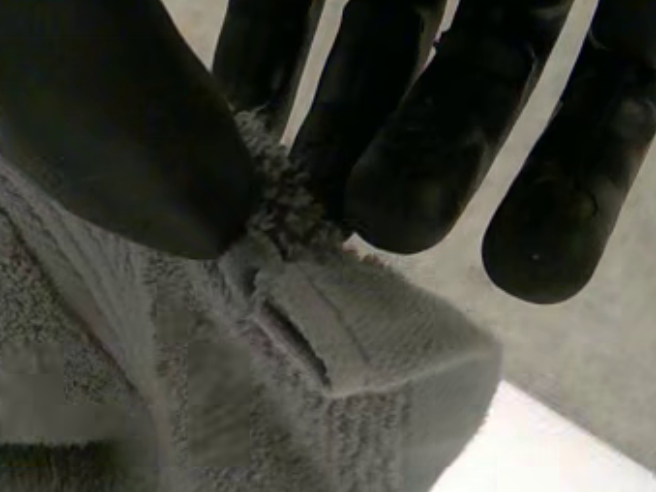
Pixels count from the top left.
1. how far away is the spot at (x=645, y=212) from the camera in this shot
0.592m
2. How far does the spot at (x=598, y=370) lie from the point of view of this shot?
0.613m
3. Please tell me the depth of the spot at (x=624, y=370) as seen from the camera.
0.605m
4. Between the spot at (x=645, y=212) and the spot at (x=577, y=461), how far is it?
0.197m
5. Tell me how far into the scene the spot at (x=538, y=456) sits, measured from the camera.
0.535m
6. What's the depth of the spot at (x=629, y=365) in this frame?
0.603m
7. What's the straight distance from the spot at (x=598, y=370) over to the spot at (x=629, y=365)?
0.024m
